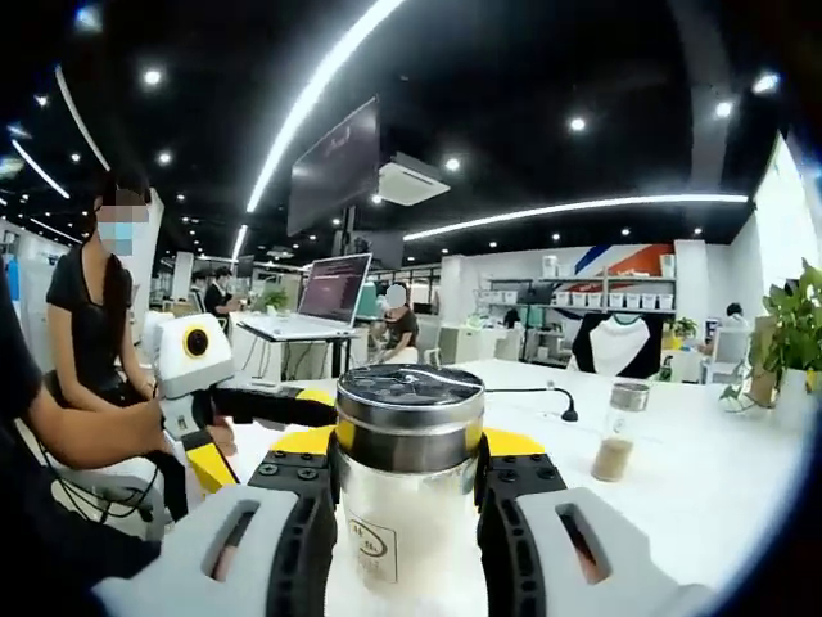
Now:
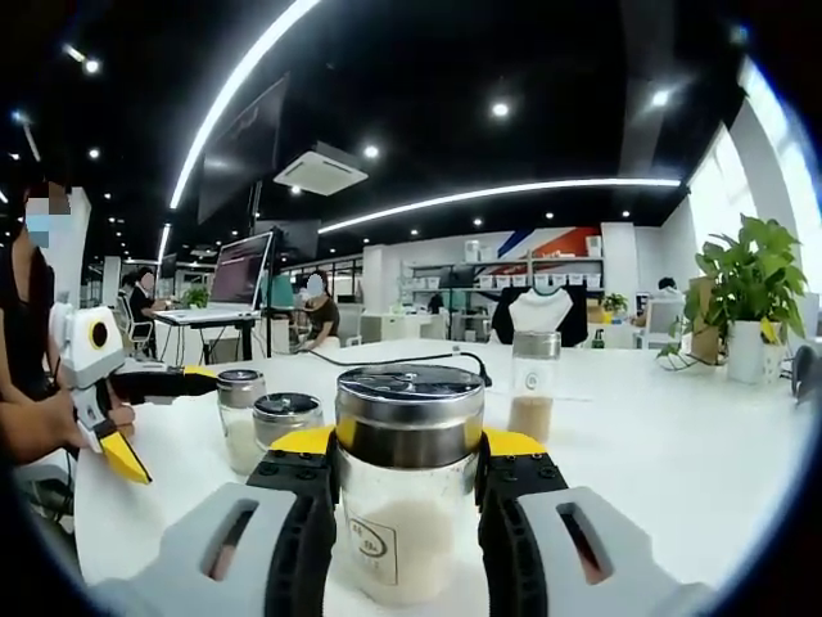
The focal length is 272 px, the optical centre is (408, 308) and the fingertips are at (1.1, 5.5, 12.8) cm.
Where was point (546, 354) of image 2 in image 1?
[636, 407]
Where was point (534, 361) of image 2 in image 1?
[626, 412]
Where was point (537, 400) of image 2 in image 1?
[620, 443]
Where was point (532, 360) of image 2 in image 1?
[625, 411]
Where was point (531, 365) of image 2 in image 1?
[622, 415]
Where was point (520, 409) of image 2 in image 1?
[607, 451]
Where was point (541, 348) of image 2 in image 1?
[633, 403]
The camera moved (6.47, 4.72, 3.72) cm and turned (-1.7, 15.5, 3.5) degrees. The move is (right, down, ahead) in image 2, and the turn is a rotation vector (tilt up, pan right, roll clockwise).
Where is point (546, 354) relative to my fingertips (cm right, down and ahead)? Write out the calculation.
Same point in image 1: (636, 407)
Lens distortion: too large to triangulate
Depth by eye ~ 24.2 cm
Right of the camera ~ 13.6 cm
Down from the camera ~ 4.5 cm
Offset = (right, down, depth) - fingertips = (13.6, 4.5, 24.2) - (1.1, 5.5, 12.8) = (12.5, -1.0, 11.4) cm
Would the fingertips close on that exact spot? no
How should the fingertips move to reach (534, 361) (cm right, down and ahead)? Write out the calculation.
Same point in image 1: (626, 412)
Lens distortion: too large to triangulate
Depth by eye ~ 24.6 cm
Right of the camera ~ 12.6 cm
Down from the camera ~ 5.3 cm
Offset = (right, down, depth) - fingertips = (12.6, 5.3, 24.6) - (1.1, 5.5, 12.8) = (11.5, -0.2, 11.8) cm
Would the fingertips close on that exact spot? no
